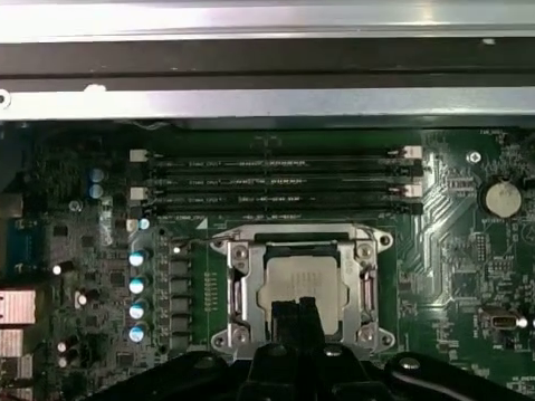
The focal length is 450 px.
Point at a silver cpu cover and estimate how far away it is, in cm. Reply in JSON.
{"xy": [322, 260], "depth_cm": 24.2}
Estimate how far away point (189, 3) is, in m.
0.284
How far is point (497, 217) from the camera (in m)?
0.249
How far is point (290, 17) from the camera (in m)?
0.284
